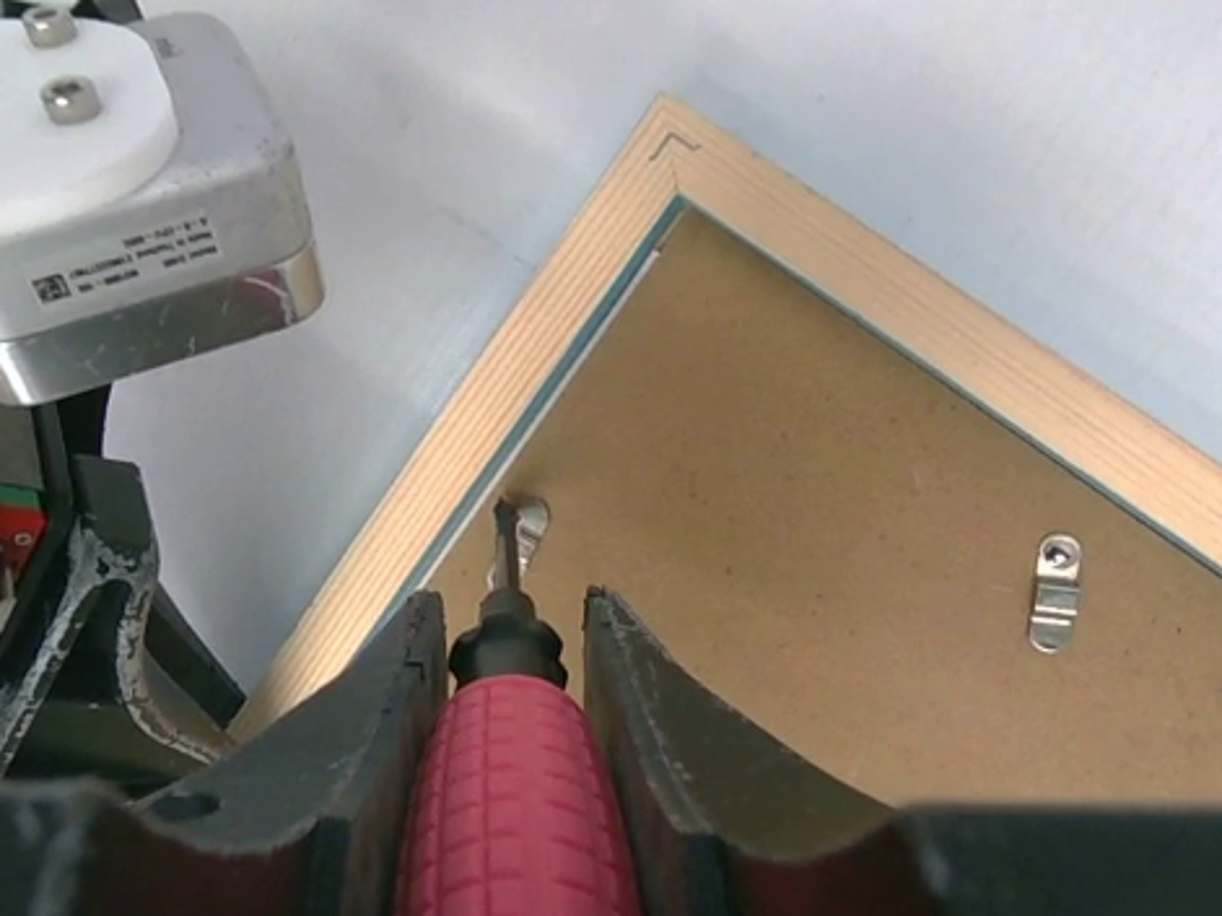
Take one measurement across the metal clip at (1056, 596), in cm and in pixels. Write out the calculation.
Real size ~ 2.3 cm
Opposite edges: (1050, 653), (1063, 534)
Apparent size = sqrt((1063 - 1050)**2 + (653 - 534)**2) = 120 px
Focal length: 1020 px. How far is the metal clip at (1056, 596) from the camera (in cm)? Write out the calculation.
Distance = focal length * real size / apparent size = 1020 * 2.3 / 120 = 19.6 cm
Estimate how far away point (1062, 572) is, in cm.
19.5
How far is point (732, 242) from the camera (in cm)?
20.6
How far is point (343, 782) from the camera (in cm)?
8.1
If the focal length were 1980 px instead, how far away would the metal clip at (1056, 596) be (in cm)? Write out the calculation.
Distance = focal length * real size / apparent size = 1980 * 2.3 / 120 = 38.0 cm
